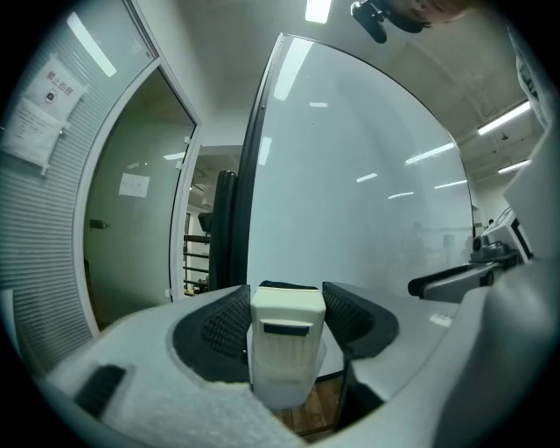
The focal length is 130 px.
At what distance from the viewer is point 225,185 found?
0.13 metres

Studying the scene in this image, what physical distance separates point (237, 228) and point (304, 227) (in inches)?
2.95

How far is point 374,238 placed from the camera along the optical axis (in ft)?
0.56

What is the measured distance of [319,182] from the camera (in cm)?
16.0

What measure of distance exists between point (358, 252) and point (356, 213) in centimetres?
5.4

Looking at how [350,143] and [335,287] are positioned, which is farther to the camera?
[350,143]

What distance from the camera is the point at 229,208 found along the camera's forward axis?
132mm

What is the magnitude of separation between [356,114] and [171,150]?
5.457 feet

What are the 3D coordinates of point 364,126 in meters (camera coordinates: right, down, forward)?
(0.149, -0.176, 0.185)

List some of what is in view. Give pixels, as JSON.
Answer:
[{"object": "clear plastic whiteboard box", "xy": [285, 387]}]

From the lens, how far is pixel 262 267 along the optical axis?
5.56 inches

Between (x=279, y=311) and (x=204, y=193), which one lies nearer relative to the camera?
(x=279, y=311)

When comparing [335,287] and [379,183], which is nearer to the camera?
[335,287]

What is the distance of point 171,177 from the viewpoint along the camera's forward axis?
1.12 m

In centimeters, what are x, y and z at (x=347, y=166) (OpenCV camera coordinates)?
(9.4, -8.1, 17.0)

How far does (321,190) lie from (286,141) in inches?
3.11

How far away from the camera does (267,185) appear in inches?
5.83

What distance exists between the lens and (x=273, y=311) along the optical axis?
70mm
